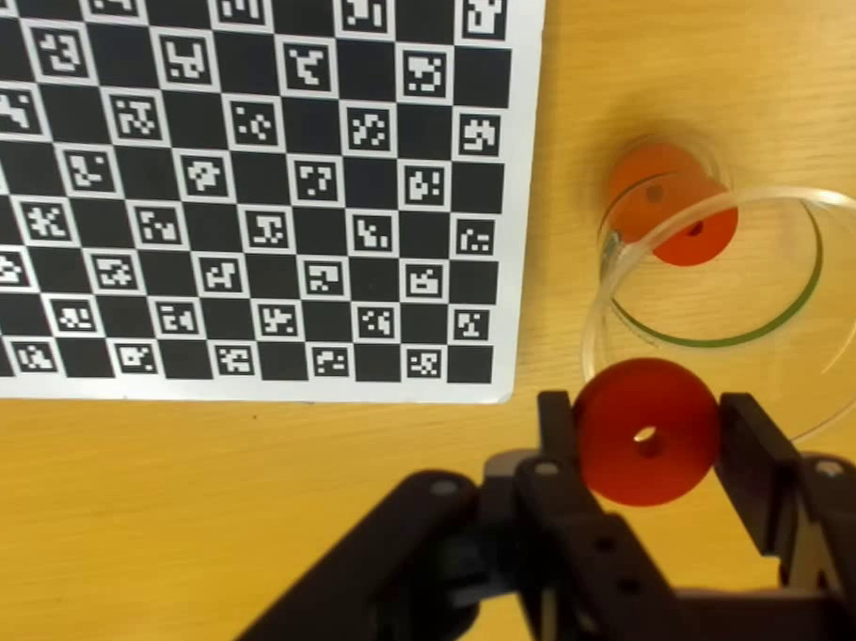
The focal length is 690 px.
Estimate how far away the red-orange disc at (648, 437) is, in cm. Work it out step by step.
Physical span ≈ 3.7 cm
Opposite edges: (639, 359), (657, 504)
Apparent span = √((657 − 639)² + (504 − 359)²) = 146 px
Depth = focal length × physical span / apparent span = 690 × 3.7 / 146 = 17.5 cm
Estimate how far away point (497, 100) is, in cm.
24.8
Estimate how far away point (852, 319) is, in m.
0.329
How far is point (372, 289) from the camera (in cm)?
28.3
